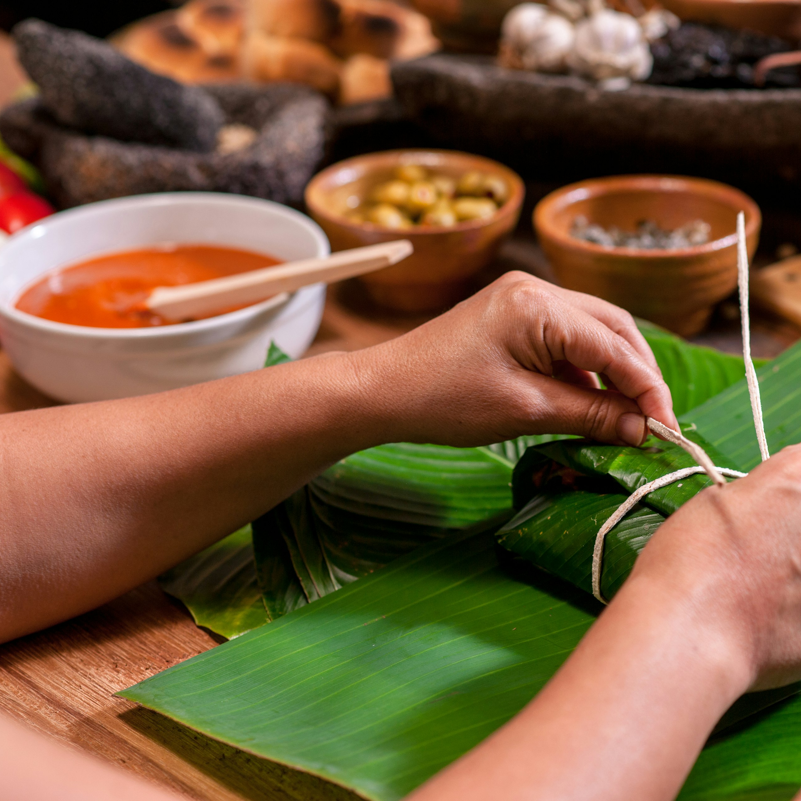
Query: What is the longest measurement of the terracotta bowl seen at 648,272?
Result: 12.0 cm
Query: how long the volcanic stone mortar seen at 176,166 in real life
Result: 18.9 cm
